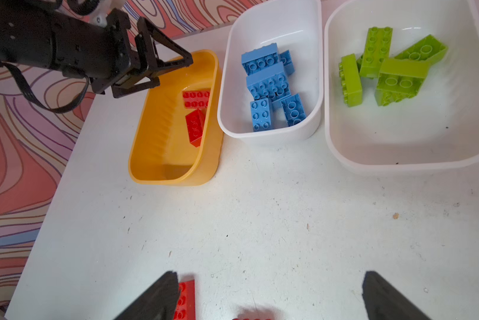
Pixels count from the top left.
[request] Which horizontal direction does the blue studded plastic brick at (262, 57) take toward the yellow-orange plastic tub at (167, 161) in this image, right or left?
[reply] Left.
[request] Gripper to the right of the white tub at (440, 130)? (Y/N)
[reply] N.
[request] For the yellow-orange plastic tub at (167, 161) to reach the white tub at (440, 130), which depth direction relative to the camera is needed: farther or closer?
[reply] Closer.
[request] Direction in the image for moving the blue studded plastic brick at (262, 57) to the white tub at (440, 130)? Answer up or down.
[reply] Down.
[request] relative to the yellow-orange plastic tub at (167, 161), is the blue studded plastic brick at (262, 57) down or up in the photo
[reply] Up.
